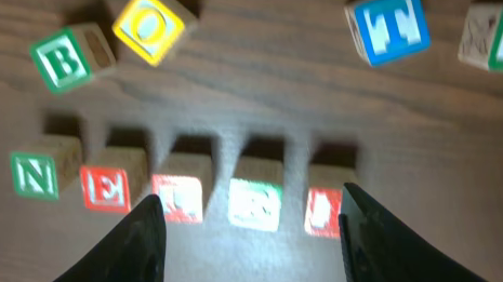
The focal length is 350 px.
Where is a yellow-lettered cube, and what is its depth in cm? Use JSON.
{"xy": [155, 22], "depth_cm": 18.3}
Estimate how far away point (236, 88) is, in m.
0.217
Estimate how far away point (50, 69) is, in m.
0.197
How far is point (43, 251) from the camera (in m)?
0.271
